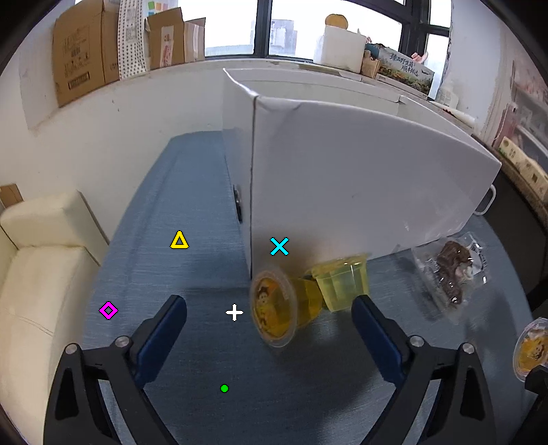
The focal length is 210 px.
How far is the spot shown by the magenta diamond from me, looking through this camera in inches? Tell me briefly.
Estimated at 4.6 in.
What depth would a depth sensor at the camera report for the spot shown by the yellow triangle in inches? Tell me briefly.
6.6 in, roughly.
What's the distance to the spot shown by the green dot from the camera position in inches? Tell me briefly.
Close to 3.8 in.
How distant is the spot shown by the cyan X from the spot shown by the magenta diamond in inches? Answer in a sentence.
It's about 5.4 in.
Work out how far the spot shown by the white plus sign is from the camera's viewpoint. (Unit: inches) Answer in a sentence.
It's roughly 5.1 in from the lens.
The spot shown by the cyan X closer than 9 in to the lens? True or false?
True.
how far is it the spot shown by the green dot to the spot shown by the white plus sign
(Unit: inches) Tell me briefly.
Roughly 2.0 in.
